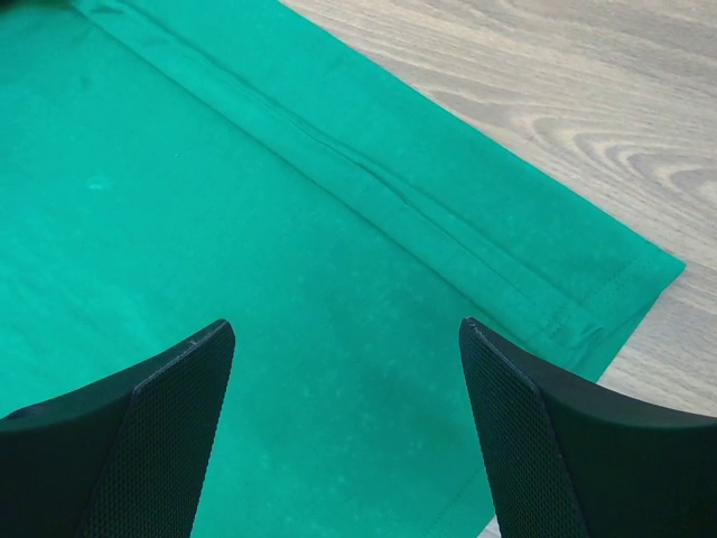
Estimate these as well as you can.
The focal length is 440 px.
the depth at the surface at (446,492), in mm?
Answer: The depth is 229 mm.
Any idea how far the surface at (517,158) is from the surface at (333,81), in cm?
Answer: Straight line: 11.3 cm.
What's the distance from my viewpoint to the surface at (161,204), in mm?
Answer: Estimated at 272 mm.
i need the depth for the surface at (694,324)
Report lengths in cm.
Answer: The camera is 21.4 cm from the surface at (694,324).
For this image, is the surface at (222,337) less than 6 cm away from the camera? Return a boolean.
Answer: False
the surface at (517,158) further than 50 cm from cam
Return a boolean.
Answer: False
